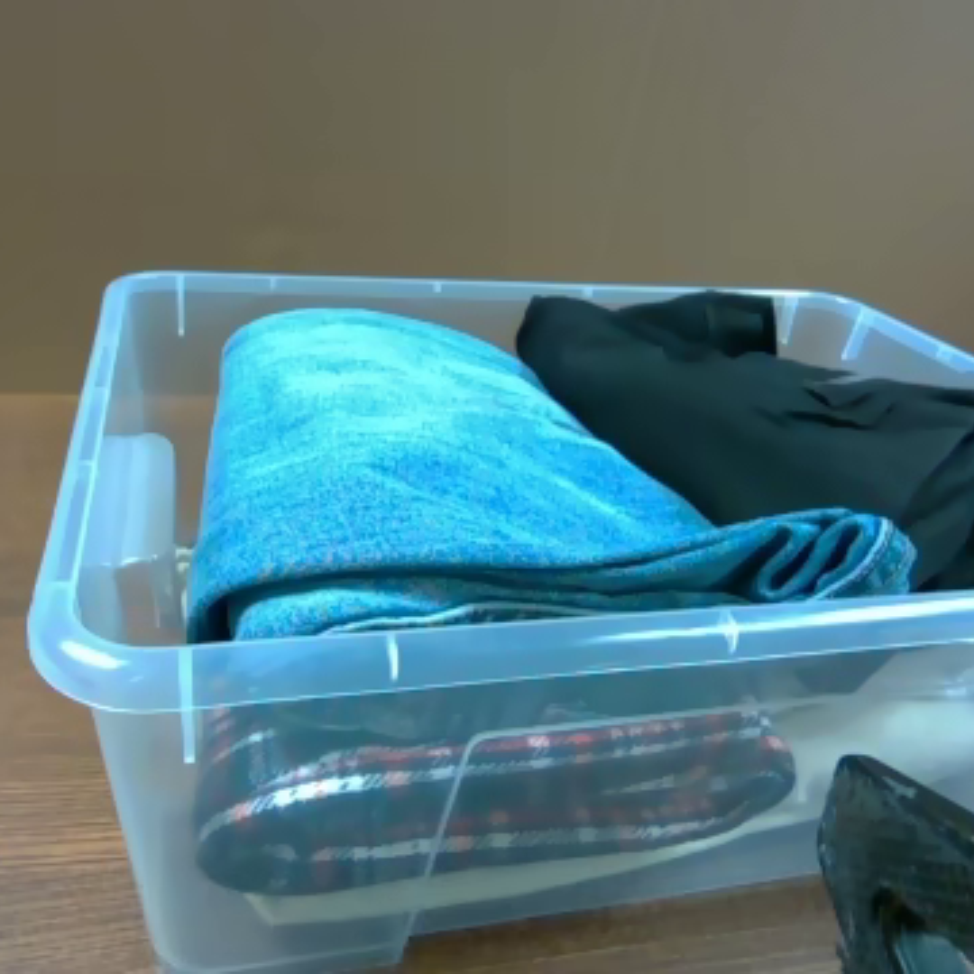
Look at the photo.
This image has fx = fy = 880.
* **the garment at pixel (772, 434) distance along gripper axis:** 20.1 cm
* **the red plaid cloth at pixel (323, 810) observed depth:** 20.1 cm
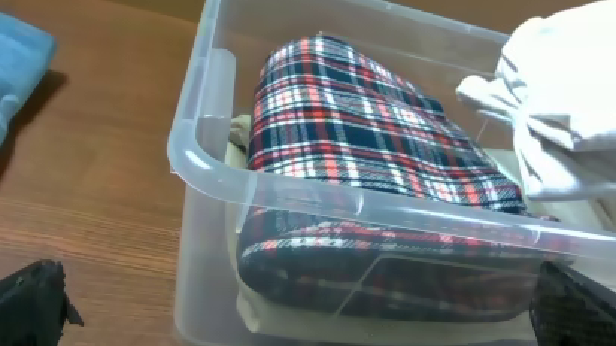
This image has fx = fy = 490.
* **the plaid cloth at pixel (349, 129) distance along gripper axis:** 19.2 cm
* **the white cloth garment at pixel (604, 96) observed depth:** 26.0 cm
